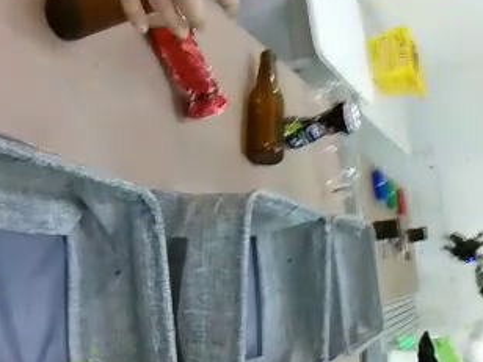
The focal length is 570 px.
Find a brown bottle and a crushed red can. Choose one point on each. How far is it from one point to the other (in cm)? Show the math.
Brown bottle: pixel (265, 108), depth ≈ 80.5 cm
Crushed red can: pixel (190, 71), depth ≈ 62.1 cm
Gap across the image ≈ 9.3 cm
Depth gap = 80.5 - 62.1 = 18.4 cm
Straight-line distance = √(gap across the image² + depth gap²) = √(9.3² + 18.4²) = 20.6 cm
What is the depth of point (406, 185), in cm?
365.6
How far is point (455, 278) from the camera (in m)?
3.36
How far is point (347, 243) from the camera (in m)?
1.10
